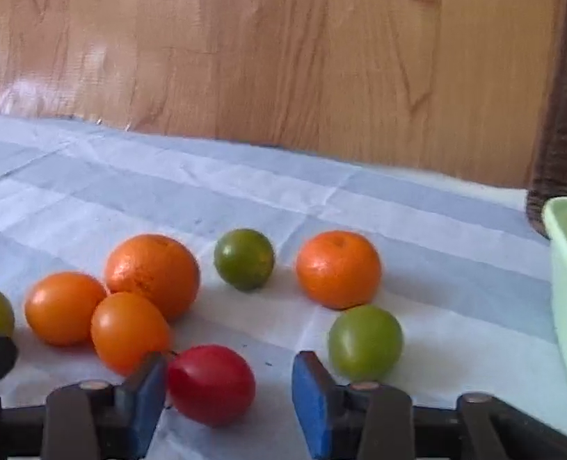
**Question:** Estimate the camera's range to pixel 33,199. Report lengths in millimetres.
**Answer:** It's 304 millimetres away.

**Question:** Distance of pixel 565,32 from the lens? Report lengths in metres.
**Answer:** 0.315 metres.

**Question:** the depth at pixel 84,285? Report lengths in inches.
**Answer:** It's 7.4 inches away.

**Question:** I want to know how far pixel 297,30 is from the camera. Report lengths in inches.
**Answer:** Pixel 297,30 sits about 15.7 inches away.

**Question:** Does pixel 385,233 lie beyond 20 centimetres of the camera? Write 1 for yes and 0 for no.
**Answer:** 1

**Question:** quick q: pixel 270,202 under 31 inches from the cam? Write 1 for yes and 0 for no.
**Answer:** 1

